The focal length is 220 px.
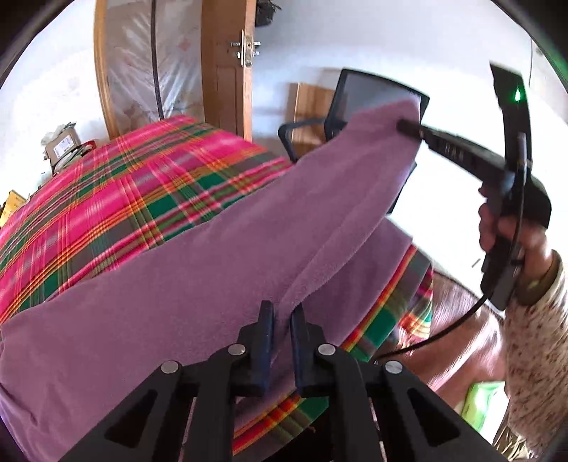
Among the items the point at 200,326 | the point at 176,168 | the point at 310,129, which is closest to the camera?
the point at 200,326

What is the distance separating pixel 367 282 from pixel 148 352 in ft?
0.63

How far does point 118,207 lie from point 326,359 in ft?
1.07

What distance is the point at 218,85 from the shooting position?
108.9 cm

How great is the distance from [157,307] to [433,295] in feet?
1.71

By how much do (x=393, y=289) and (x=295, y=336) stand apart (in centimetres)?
14.9

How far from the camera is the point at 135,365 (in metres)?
0.11

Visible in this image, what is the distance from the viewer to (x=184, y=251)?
0.599 feet

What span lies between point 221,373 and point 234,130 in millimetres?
1217

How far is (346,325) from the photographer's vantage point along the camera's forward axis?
6.39 inches

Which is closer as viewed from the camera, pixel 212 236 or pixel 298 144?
pixel 212 236

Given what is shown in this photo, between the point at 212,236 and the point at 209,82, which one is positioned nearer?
the point at 212,236

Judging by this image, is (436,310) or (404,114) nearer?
(404,114)

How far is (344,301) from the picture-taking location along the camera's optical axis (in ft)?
0.58

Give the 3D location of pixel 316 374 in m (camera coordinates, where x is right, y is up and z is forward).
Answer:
(0.012, -0.044, 0.067)

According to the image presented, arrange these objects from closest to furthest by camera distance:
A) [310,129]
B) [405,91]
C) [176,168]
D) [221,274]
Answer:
[221,274], [176,168], [405,91], [310,129]

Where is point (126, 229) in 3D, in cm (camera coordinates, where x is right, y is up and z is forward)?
(-19.5, 2.4, 22.3)

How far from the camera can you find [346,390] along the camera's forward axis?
0.175ft

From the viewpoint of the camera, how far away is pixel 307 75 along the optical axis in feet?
3.07

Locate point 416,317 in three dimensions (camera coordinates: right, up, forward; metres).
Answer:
(0.199, -0.101, 0.262)

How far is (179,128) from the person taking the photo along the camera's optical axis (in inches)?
17.62

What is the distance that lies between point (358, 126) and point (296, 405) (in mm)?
280

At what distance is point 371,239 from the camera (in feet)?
0.72
